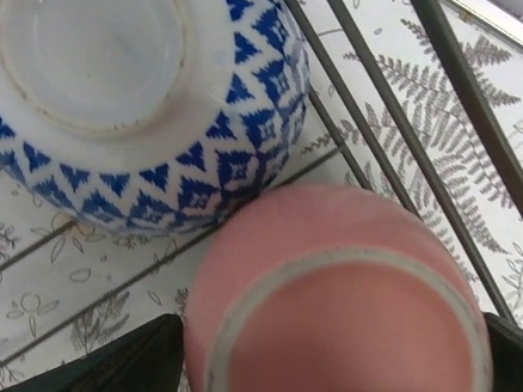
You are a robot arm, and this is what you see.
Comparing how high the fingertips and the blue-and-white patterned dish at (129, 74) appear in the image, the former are lower.
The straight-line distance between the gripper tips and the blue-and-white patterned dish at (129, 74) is 9 centimetres.
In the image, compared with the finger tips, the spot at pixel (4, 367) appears lower.
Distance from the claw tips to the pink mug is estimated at 5 centimetres.
